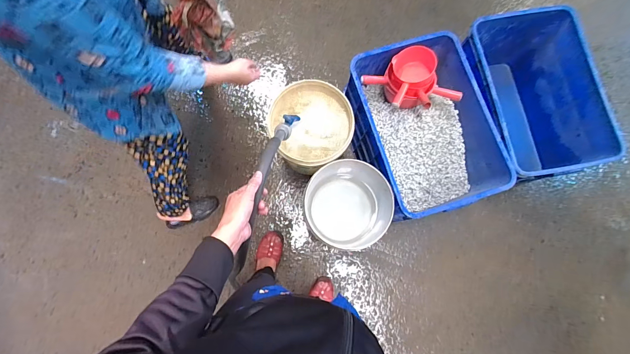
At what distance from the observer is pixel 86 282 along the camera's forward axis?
1336 millimetres

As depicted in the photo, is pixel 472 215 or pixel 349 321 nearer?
pixel 349 321

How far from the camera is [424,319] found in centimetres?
134.4

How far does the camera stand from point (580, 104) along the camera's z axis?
1.168 m

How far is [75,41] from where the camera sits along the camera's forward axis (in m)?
0.459

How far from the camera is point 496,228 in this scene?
1388 mm

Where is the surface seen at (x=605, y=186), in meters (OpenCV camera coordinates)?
(1.277, 0.045, 1.363)

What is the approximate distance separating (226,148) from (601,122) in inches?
57.36

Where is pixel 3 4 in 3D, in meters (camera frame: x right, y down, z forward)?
(-0.389, -0.216, 0.391)

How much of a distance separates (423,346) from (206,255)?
48.82 inches

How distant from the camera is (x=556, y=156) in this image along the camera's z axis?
128.8 centimetres

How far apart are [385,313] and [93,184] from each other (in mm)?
1429

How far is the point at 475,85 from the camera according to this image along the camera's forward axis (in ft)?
3.656

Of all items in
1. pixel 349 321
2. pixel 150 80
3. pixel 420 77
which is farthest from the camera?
pixel 420 77

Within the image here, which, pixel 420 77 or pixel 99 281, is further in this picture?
pixel 99 281

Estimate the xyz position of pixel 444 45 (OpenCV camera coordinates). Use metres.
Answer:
(0.506, -0.512, 1.218)

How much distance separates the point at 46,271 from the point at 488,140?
1882 mm

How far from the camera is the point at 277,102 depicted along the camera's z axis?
3.786 ft

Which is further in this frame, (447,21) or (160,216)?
(447,21)

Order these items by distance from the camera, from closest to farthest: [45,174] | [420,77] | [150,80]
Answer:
[150,80] < [420,77] < [45,174]

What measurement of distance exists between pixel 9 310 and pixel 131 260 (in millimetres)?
555

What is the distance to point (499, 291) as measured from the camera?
136.6 centimetres

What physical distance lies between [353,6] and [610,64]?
126.7 cm
